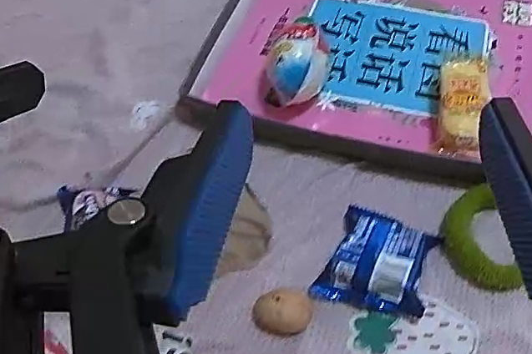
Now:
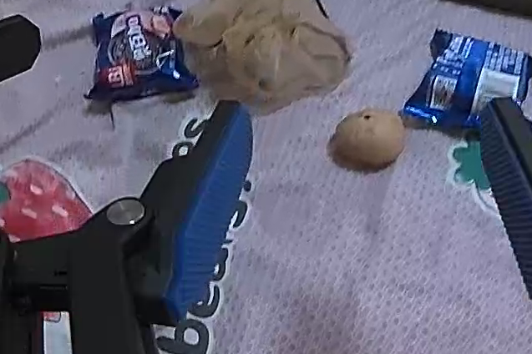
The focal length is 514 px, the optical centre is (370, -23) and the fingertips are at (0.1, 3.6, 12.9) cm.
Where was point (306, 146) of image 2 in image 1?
[233, 314]
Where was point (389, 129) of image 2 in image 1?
[295, 310]
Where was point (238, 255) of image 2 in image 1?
out of view
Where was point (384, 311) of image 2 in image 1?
out of view
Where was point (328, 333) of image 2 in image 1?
out of view
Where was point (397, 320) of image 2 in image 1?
out of view
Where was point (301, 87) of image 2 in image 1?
[226, 267]
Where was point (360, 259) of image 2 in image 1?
out of view
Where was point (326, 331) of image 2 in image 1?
out of view
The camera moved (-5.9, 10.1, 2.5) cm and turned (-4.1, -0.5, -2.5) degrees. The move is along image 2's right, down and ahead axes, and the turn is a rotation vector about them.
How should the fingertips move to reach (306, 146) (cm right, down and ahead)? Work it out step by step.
Match in image 1: (233, 314)
Lens distortion: too large to triangulate
Depth ≈ 25.7 cm
Right of the camera ≈ -3.3 cm
Down from the camera ≈ 8.8 cm
Offset = (right, down, depth) − fingertips = (-3.3, 8.8, 25.7) − (0.1, 3.6, 12.9) = (-3.4, 5.2, 12.8) cm
If I closed now, would that point be between the fingertips? no
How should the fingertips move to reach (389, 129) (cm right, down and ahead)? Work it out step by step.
Match in image 1: (295, 310)
Lens distortion: too large to triangulate
Depth ≈ 24.4 cm
Right of the camera ≈ 1.0 cm
Down from the camera ≈ 7.5 cm
Offset = (right, down, depth) − fingertips = (1.0, 7.5, 24.4) − (0.1, 3.6, 12.9) = (0.9, 3.9, 11.5) cm
If I closed now, would that point be between the fingertips? no
